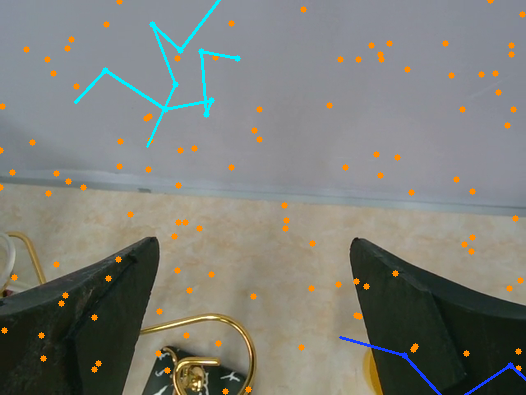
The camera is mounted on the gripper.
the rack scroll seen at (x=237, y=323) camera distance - 464 mm.
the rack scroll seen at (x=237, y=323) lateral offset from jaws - 32 mm left.
